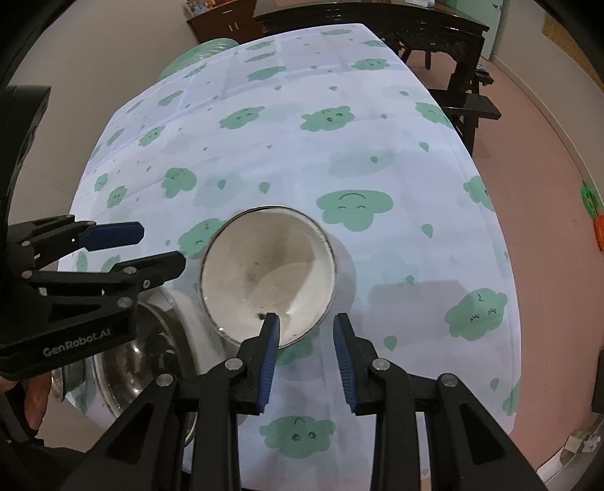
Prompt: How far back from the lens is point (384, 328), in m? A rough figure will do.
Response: 0.18 m.

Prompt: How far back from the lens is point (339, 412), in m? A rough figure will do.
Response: 0.16 m.

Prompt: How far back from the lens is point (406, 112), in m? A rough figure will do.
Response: 0.23 m.

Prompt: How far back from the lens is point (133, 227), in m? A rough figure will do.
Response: 0.15 m.

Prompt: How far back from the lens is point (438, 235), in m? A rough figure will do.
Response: 0.19 m.

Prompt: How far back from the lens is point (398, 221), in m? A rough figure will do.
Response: 0.20 m.

